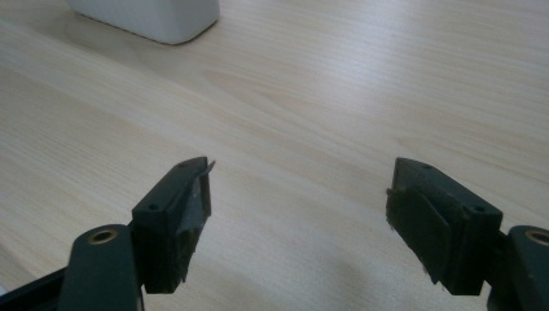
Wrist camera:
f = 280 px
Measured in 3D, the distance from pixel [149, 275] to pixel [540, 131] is 9.2 inches.
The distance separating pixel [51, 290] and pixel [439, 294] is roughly 5.5 inches.
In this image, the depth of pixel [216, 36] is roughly 9.7 inches.
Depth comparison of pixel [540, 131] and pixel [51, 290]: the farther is pixel [540, 131].
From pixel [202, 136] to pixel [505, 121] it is 7.8 inches.
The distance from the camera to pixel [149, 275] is 2.7 inches.
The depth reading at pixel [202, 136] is 7.0 inches.
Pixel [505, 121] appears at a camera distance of 7.3 inches.
